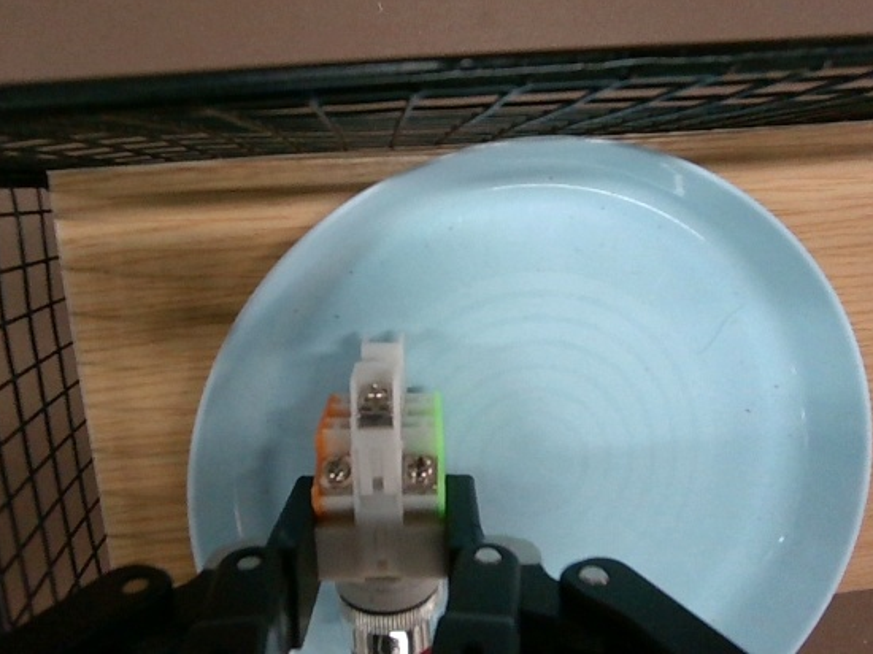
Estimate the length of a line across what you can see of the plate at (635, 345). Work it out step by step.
Physical size: about 17.3 cm
Opposite edges: (233, 325), (868, 427)
Size in the image = sqrt((868 - 233)^2 + (427 - 325)^2) = 643 px
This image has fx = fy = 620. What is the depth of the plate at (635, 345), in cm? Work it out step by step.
Depth = focal length * physical size / size in the image = 620 * 17.3 / 643 = 16.7 cm
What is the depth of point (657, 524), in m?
0.186
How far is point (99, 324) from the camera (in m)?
0.163
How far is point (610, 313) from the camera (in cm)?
17.3
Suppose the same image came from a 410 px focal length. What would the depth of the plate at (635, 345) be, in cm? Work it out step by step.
Depth = focal length * physical size / size in the image = 410 * 17.3 / 643 = 11.0 cm
